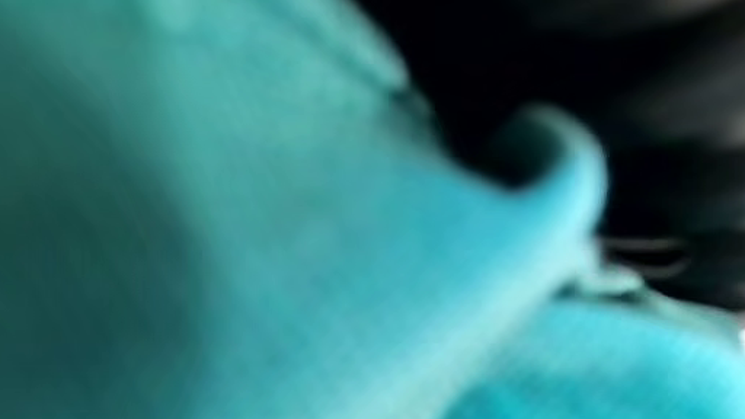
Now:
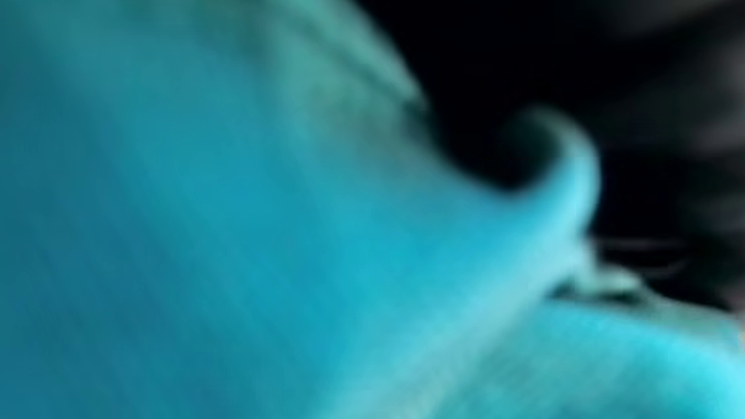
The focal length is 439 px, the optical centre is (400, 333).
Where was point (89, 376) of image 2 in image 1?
out of view
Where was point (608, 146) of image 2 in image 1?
on the gripper
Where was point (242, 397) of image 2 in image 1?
out of view
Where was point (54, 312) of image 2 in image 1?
out of view
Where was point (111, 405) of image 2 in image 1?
out of view
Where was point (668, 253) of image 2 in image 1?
on the gripper
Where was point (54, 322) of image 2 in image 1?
out of view
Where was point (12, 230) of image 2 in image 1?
out of view
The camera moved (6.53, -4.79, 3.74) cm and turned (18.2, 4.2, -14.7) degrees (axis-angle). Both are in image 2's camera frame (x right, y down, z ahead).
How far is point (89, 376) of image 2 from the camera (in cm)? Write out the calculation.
Same point in image 1: out of view, so can't triangulate
Depth by eye ≈ 4.1 cm
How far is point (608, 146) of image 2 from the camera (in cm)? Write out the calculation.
Same point in image 1: it moves with the camera, so can't triangulate
Depth by eye ≈ 6.6 cm
